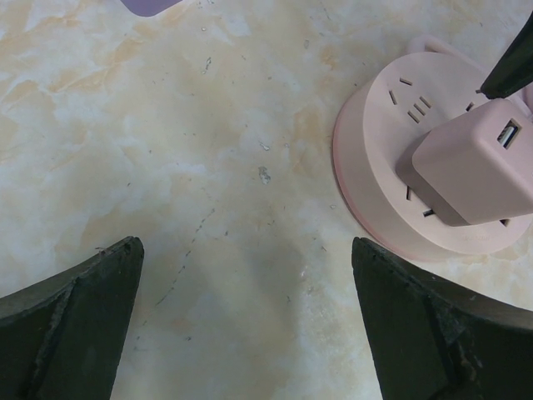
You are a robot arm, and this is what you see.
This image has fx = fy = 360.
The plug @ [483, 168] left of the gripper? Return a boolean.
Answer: False
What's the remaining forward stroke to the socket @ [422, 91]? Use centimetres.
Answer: 7.8 cm
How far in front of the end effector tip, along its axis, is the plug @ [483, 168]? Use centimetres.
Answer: 0.9 cm
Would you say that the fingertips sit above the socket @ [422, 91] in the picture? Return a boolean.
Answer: False
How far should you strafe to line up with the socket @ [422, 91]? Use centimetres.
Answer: Right: 9.0 cm
